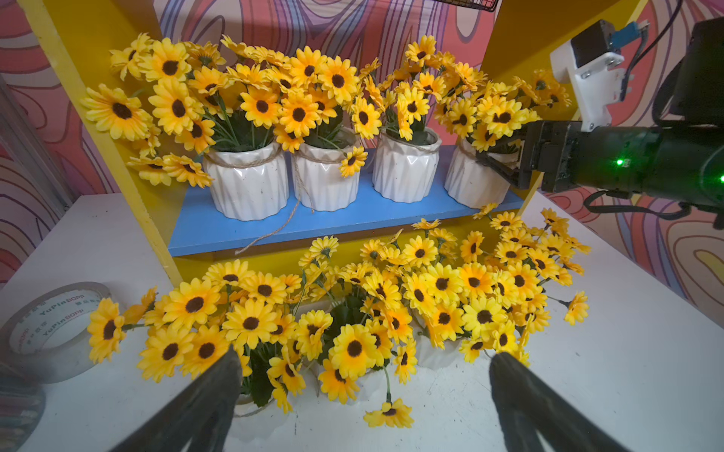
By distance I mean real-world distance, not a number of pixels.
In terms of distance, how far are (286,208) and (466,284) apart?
0.231 metres

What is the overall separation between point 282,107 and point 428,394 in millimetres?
349

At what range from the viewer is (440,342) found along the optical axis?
241mm

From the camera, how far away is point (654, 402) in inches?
13.31

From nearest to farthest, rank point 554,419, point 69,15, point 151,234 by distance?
point 554,419 → point 69,15 → point 151,234

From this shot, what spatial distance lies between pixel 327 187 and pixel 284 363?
18.2 cm

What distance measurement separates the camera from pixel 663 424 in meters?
0.320

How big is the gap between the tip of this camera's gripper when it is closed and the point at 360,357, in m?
0.118

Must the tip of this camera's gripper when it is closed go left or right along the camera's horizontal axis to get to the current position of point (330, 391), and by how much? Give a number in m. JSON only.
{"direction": "left", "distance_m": 0.027}

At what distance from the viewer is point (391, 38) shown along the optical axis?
573 mm

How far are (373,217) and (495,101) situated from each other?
0.613 ft

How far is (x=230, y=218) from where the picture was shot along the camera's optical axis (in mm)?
300

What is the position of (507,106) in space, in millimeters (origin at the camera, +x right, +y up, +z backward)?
(157, 118, -275)

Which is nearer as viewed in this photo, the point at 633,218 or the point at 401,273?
the point at 401,273

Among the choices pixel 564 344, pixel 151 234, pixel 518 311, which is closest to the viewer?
pixel 151 234

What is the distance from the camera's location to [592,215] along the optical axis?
681mm

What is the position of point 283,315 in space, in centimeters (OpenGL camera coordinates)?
(-7.9, -8.7, -25.1)

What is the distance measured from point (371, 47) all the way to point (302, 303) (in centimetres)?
54.6

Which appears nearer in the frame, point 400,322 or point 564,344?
point 400,322

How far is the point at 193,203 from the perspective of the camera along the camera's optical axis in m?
0.314

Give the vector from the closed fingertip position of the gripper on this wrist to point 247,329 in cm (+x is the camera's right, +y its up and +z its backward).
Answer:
(-8.7, -2.5, -9.5)

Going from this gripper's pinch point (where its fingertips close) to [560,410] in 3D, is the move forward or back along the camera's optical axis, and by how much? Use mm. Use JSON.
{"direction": "back", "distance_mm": 30}

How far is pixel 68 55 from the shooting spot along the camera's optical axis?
0.158 meters

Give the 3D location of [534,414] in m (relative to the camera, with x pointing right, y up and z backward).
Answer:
(0.048, -0.051, -0.071)

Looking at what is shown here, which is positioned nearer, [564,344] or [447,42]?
[564,344]

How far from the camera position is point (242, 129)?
0.271m

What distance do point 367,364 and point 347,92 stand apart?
0.737 feet
